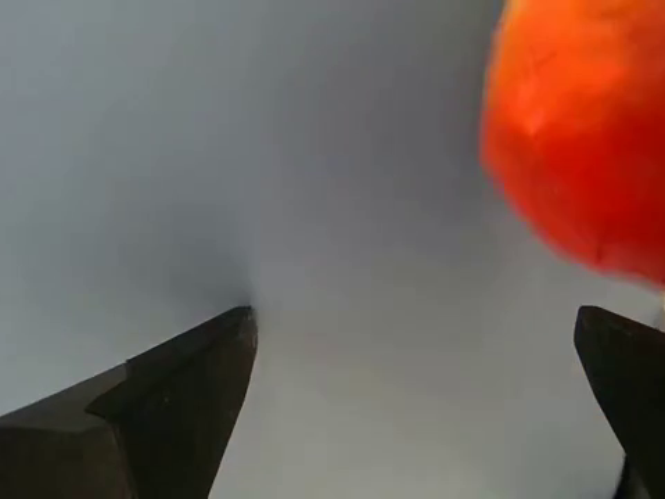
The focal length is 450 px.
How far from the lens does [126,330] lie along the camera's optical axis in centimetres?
11.5

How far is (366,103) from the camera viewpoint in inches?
3.89

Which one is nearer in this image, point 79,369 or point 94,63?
point 94,63

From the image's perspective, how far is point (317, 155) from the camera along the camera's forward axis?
0.103 metres

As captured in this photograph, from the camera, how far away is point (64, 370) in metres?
0.119

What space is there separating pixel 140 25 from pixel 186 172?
2.9 centimetres

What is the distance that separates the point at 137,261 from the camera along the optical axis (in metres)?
0.107

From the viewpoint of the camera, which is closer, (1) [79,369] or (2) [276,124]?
(2) [276,124]

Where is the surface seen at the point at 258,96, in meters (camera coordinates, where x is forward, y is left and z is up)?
(0.096, 0.015, 0.032)

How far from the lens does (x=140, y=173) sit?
0.098 meters

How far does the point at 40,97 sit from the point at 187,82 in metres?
0.028

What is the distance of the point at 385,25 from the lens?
9.2cm

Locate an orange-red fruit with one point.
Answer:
[661, 139]

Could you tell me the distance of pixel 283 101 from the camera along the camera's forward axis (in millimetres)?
97

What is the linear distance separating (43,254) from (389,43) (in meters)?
0.088

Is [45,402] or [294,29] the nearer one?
[45,402]

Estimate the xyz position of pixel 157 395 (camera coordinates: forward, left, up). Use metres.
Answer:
(0.071, 0.026, -0.022)
